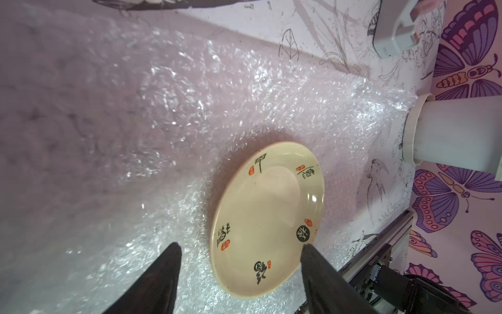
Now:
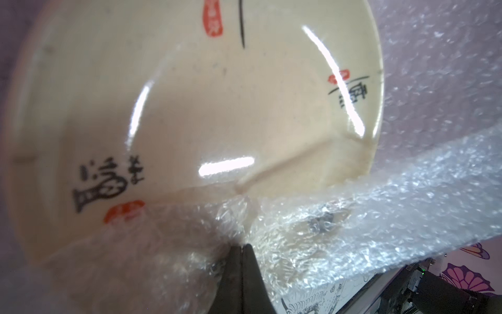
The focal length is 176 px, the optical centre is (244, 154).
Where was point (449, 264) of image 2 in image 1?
[410, 264]
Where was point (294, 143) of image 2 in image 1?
[288, 182]
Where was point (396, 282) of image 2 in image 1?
[362, 272]
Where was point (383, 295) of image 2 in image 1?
[353, 281]
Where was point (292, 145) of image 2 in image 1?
[287, 184]
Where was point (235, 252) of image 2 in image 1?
moved
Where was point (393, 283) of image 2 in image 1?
[360, 273]
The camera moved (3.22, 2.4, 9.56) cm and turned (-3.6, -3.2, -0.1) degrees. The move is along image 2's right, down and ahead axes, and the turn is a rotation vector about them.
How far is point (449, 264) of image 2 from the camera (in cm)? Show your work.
Match in image 1: (410, 264)
Lens distortion: small, but non-square pixels can throw off triangulation
Estimated depth ≈ 45.6 cm
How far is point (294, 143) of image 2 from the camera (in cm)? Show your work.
Match in image 1: (288, 182)
Lens distortion: small
Without the rotation = (288, 182) rotated by (3.6, 3.2, 0.1) degrees = (298, 171)
Shift in y = 171 - 143 = 28 px
Pixels from centre = 171 - 154 = 17 px
Depth = (focal length × move down - pixels from centre × move ahead) / shift = (176 × 2.4 - 17 × 9.56) / 28 = (422.4 - 162.52) / 28 = 259.88 / 28 = 9.3 cm
